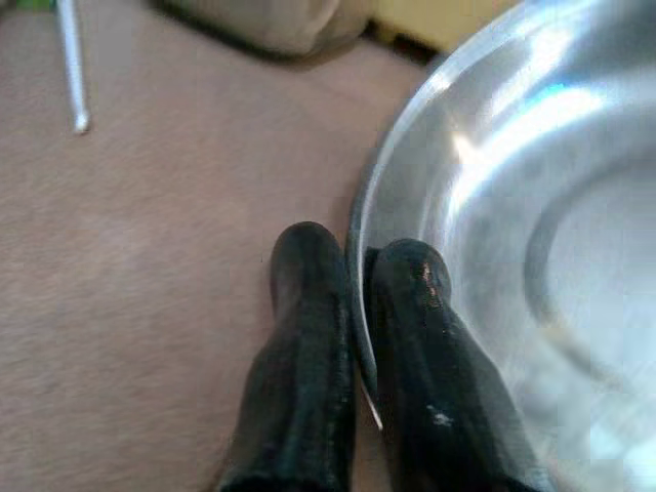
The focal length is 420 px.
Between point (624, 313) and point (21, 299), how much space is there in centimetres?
15.3

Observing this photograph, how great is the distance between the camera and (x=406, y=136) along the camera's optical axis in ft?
0.410

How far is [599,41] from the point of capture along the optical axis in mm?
128

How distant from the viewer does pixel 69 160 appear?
5.24 inches

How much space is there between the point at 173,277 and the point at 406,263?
65 mm

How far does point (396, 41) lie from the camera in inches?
12.11

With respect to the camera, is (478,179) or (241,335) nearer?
(241,335)

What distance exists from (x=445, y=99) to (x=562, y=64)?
0.040 metres

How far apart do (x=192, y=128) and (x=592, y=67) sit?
0.144 metres

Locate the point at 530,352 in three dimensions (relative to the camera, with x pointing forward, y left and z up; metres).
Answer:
(0.109, -0.053, -0.028)

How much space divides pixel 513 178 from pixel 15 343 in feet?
0.465

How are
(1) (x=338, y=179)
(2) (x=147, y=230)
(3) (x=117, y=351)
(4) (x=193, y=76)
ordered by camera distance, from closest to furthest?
(3) (x=117, y=351) < (2) (x=147, y=230) < (1) (x=338, y=179) < (4) (x=193, y=76)

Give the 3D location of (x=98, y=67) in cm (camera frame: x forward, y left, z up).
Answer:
(17.7, 10.1, 7.7)

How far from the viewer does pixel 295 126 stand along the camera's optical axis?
0.190 metres

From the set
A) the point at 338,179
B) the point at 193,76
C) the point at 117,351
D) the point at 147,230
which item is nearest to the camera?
the point at 117,351

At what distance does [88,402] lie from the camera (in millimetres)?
86

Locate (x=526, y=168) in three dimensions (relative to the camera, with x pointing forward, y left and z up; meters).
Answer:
(0.133, -0.063, 0.025)

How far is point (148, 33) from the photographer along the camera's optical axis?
0.214 metres

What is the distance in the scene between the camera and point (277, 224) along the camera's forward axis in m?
0.138

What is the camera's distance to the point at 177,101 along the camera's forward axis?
176 millimetres

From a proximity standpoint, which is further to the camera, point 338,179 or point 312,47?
point 312,47

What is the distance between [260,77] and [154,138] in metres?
0.085

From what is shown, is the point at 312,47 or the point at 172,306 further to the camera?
the point at 312,47
